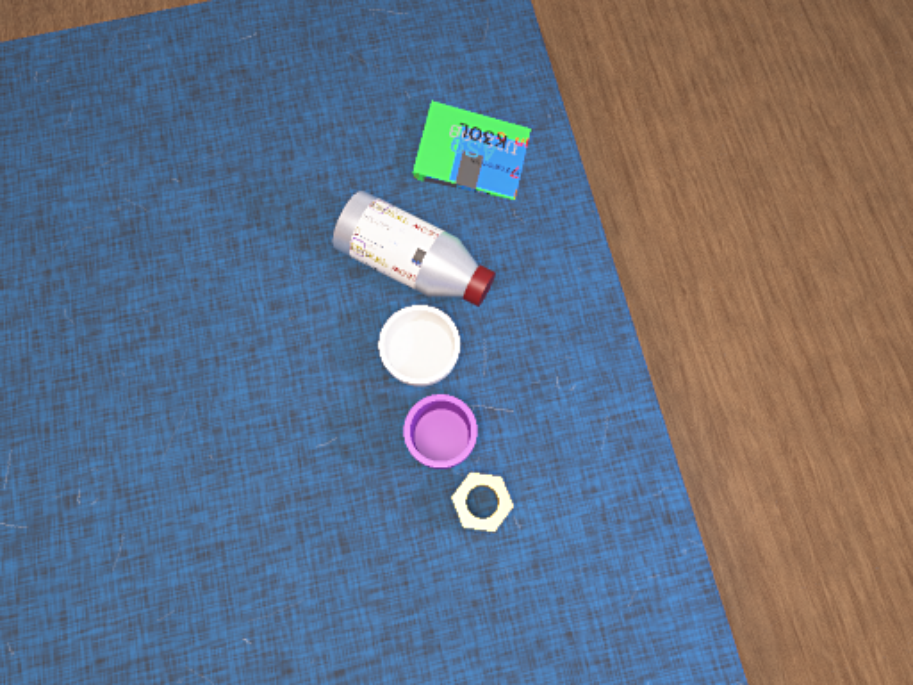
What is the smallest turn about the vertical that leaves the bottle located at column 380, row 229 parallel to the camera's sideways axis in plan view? 28°
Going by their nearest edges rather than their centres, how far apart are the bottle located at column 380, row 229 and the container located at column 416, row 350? 0.9 centimetres
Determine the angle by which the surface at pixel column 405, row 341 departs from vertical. 89°
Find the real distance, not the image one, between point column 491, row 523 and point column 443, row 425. 8.1 centimetres
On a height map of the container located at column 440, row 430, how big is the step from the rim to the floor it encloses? 3.1 centimetres
